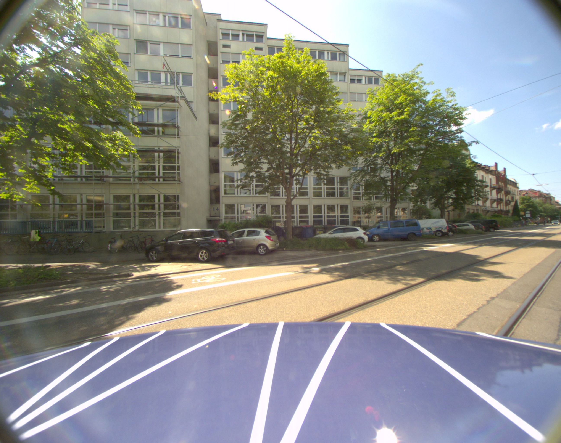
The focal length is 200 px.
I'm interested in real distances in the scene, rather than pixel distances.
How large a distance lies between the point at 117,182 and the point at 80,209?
3165 millimetres

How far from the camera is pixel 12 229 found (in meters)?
12.9

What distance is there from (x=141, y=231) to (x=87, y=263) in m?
5.97

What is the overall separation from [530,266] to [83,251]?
22187 millimetres

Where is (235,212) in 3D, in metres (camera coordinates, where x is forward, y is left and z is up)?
(22.88, 5.35, 1.36)

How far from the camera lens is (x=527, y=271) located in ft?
21.4

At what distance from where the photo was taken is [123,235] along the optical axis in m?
14.0

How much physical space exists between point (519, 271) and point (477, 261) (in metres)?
1.70

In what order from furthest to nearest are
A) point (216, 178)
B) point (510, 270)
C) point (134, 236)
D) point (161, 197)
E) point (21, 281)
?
point (216, 178), point (161, 197), point (134, 236), point (510, 270), point (21, 281)

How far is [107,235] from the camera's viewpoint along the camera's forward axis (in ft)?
45.6

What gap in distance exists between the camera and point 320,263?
8.61 metres

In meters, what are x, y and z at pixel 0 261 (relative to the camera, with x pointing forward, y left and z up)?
(10.08, 14.41, -1.93)

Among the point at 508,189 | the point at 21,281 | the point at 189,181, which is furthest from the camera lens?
the point at 508,189

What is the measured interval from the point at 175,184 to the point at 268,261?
36.3ft

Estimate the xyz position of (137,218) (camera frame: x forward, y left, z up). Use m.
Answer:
(15.27, 11.17, 0.41)

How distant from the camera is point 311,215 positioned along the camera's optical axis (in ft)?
83.8

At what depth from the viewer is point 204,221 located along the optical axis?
21.1m

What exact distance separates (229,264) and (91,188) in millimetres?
14096

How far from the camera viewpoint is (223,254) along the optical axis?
8.64m

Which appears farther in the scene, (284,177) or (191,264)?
(284,177)

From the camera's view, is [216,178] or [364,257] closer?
[364,257]

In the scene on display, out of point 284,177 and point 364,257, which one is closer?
point 364,257

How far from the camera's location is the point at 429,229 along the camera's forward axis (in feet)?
67.5
